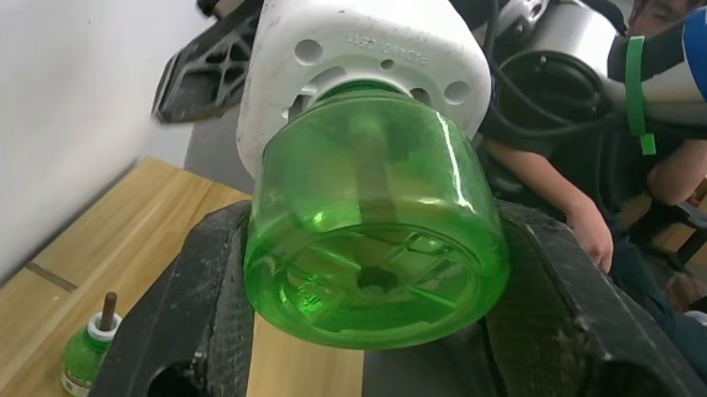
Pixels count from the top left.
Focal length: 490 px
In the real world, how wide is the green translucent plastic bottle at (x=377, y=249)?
4.0 centimetres
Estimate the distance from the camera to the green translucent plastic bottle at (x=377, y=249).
7.4 centimetres
